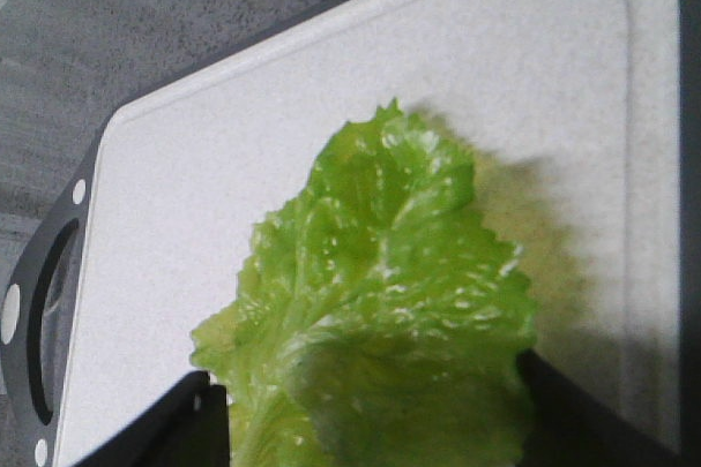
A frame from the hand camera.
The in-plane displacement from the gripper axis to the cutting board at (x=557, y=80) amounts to 4.5 centimeters right and 6.1 centimeters up.
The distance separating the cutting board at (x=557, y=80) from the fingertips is 8.8 centimeters.
